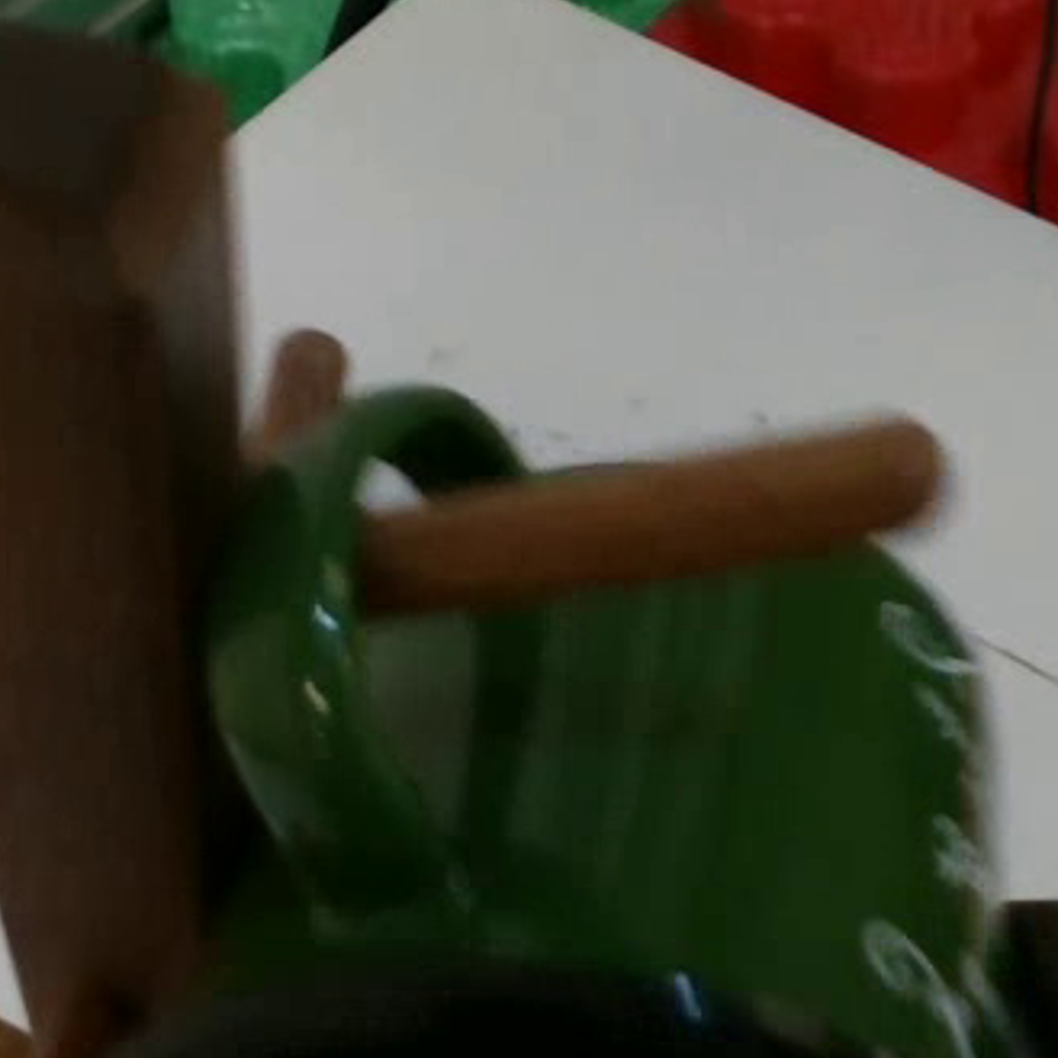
Input: What distance is the green mug at (673, 783) from the camera at in centimeters? Digits only.
Output: 16.8
Input: Based on this photo, what's the distance between the dark post at (46, 519) and the green mug at (673, 783) in centimeters? Digits only.
Output: 5.6
Input: How long is the peg at (651, 512) in centimeters? Digits only.
Output: 4.8
